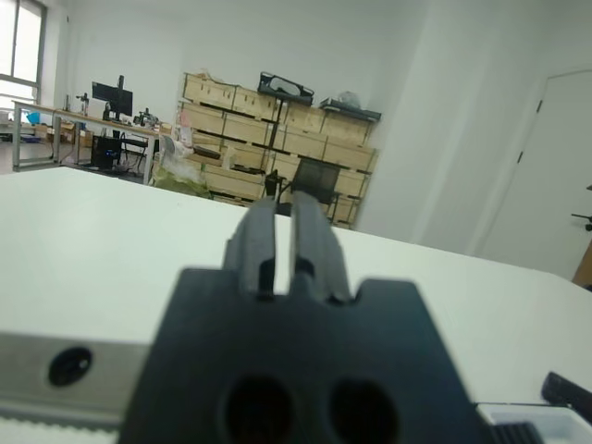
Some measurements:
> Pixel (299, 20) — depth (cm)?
282.4 centimetres
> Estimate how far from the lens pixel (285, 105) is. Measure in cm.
286.6 centimetres
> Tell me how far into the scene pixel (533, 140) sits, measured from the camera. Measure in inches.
84.5 inches
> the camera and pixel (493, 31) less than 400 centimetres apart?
yes
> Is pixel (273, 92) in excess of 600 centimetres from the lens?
no
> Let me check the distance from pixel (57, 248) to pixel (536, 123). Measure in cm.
307.1 centimetres
